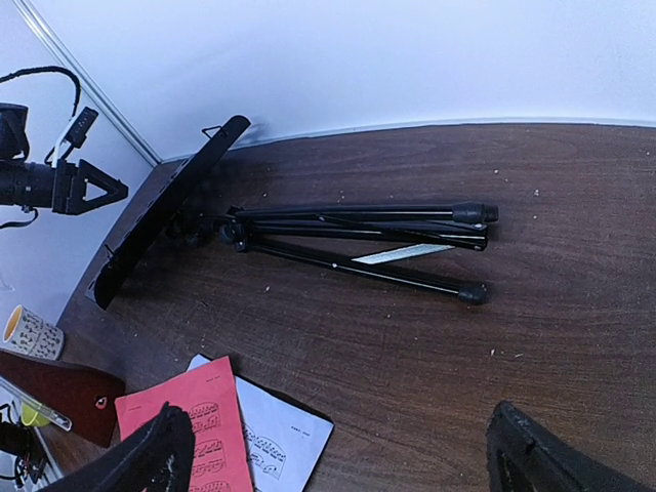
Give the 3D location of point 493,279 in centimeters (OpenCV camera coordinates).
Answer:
(15.2, 3.3, 30.6)

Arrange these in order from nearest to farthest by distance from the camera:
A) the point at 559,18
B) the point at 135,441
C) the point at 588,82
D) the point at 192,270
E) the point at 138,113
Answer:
the point at 135,441 → the point at 559,18 → the point at 588,82 → the point at 192,270 → the point at 138,113

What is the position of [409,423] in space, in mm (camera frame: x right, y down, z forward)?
(64, 151, 261)

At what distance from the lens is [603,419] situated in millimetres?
191

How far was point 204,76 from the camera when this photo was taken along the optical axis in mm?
581

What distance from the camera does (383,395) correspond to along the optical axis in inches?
11.26

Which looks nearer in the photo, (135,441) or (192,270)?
(135,441)

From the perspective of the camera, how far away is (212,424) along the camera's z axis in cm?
32.7

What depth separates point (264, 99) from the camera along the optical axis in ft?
1.92

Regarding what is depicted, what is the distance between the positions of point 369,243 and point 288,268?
0.342ft

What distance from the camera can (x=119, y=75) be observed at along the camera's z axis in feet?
2.11

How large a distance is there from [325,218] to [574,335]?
26.2cm

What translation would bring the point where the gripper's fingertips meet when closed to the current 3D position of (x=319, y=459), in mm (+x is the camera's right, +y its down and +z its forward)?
(-14, 138, 178)

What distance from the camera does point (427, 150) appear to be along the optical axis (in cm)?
44.6

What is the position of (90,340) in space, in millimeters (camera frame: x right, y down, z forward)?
(-452, 180, 523)

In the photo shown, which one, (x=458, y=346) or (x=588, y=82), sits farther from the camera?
(x=588, y=82)

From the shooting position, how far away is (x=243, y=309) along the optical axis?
41.3 cm

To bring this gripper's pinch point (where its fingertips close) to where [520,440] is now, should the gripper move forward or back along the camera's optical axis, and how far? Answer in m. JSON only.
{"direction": "back", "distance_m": 0.022}

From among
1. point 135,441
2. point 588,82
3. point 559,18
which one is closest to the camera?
point 135,441

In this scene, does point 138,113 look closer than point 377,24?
No

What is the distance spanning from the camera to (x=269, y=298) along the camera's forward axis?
1.336 ft

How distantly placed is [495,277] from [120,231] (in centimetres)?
78.6

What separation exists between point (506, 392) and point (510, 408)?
0.657 ft

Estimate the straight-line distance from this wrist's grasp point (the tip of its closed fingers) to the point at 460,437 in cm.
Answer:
20.3

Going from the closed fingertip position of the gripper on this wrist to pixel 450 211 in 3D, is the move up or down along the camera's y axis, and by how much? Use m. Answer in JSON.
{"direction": "up", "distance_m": 0.081}

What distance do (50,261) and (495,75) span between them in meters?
0.97

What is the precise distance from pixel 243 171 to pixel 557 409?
584 mm
